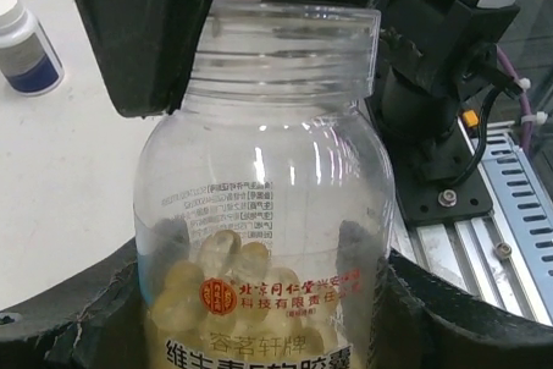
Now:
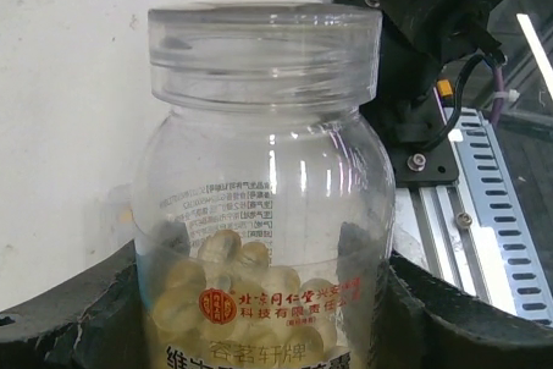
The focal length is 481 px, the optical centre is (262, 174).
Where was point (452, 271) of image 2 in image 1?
[496, 303]
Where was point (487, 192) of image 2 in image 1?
[525, 218]
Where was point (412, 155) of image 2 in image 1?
[442, 192]
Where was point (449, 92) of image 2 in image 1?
[476, 122]
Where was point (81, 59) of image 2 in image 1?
[126, 141]
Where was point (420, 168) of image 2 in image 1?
[452, 203]
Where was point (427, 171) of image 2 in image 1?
[460, 205]
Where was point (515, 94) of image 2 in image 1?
[543, 116]
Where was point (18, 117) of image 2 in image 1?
[77, 201]
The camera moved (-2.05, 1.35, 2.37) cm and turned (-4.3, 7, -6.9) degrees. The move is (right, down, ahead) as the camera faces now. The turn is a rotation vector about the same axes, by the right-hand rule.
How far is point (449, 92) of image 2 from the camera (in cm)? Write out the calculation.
Match in image 1: (476, 122)
Lens distortion: small
Without the rotation = (476, 122) rotated by (4.3, -7, 6.9) degrees = (417, 110)
Parallax in x = 417 - 449 = -32 px
Pixels from centre = 417 - 262 = 155 px
Depth = (focal length * move right - pixels from centre * move ahead) / parallax = (481 * (-2.05) - 155 * 2.37) / (-32) = (-986.05 - 367.35) / (-32) = -1353.4 / (-32) = 42.3 cm
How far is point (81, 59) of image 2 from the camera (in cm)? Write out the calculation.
Match in image 1: (126, 141)
Lens distortion: small
Without the rotation = (126, 141) rotated by (4.3, -7, 6.9) degrees = (66, 82)
Parallax in y = 82 - 59 = 23 px
Pixels from centre = 82 - 174 = -92 px
Depth = (focal length * move down - pixels from centre * move ahead) / parallax = (481 * 1.35 - (-92) * 2.37) / 23 = (649.35 - (-218.04)) / 23 = 867.39 / 23 = 37.7 cm
